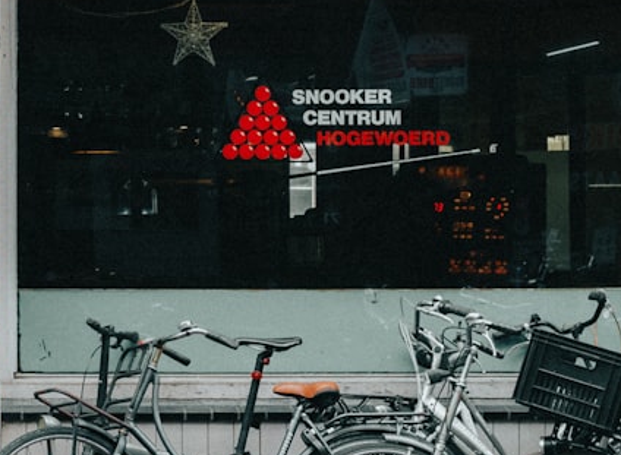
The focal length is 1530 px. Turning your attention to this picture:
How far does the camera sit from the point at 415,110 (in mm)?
7759

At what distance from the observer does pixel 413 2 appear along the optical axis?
25.4ft

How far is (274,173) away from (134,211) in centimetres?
73

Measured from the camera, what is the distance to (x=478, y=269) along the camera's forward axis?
7.81 meters

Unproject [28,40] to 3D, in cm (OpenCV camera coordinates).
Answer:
(-141, -94, 756)

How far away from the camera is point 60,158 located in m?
7.61

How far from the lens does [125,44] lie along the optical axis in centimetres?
762

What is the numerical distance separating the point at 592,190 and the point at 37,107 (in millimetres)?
2846

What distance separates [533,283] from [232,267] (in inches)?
60.2

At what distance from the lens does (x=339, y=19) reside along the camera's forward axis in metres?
7.72

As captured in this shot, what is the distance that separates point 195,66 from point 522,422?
238 cm

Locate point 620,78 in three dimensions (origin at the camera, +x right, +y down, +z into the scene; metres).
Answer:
(1.58, -0.77, 7.90)

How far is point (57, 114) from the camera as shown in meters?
7.60

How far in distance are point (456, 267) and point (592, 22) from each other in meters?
1.44

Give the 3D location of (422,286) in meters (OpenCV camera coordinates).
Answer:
(0.56, 0.29, 7.78)

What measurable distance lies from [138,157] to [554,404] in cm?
250

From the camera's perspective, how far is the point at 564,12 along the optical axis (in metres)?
7.86

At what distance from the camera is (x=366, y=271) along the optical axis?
7.74 metres
